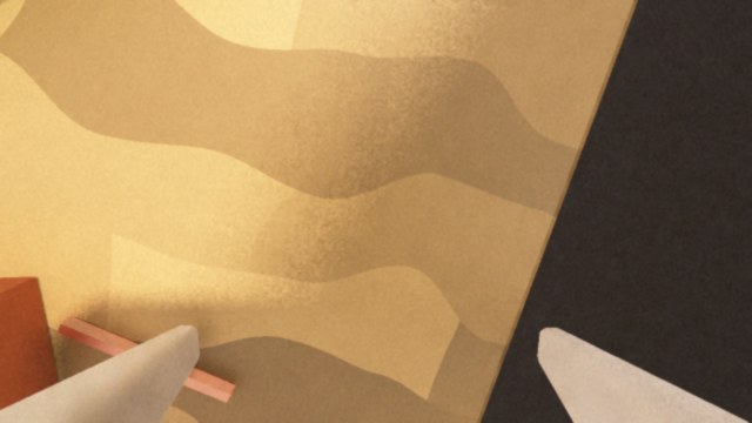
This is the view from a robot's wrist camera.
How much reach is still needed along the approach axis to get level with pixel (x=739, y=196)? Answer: I'd say 22.1 centimetres.
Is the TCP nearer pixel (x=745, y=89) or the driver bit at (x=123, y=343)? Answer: Go with the driver bit at (x=123, y=343).
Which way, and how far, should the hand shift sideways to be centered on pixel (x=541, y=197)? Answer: Roughly 4.1 centimetres to the right.
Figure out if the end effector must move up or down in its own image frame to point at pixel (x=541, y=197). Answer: That's a move up.
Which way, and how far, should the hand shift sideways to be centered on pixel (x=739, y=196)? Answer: Something like 28.7 centimetres to the right.
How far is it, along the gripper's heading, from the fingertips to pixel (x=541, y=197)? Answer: About 0.5 centimetres, forward only.
